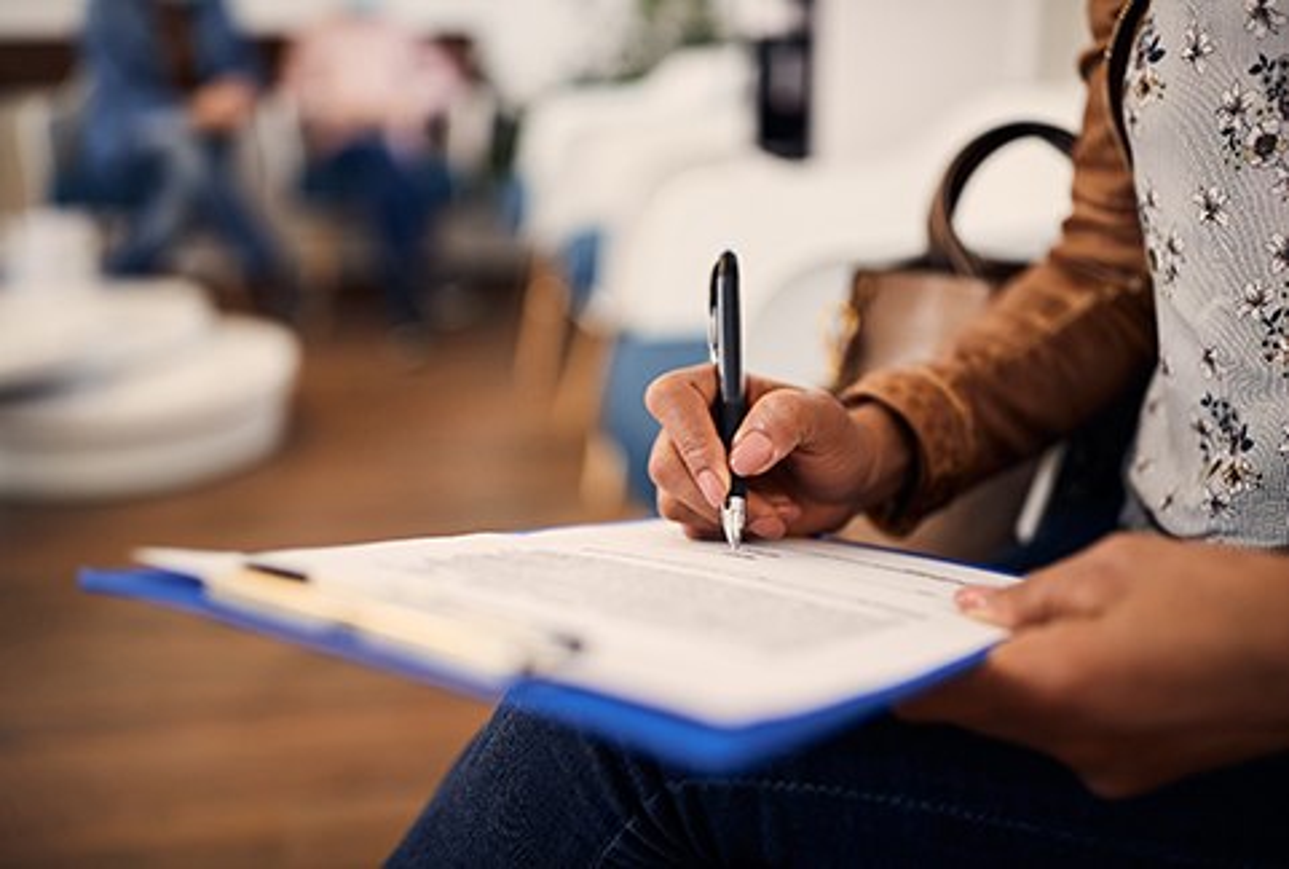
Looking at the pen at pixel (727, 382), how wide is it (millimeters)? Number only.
12

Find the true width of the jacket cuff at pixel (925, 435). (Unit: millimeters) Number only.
79

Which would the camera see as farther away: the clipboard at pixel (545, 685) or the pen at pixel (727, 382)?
pen

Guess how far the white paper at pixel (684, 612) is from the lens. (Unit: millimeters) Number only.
824

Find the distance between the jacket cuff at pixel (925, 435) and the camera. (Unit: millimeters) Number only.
1116

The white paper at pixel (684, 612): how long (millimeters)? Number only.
298

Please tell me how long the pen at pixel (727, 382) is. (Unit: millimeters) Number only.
145

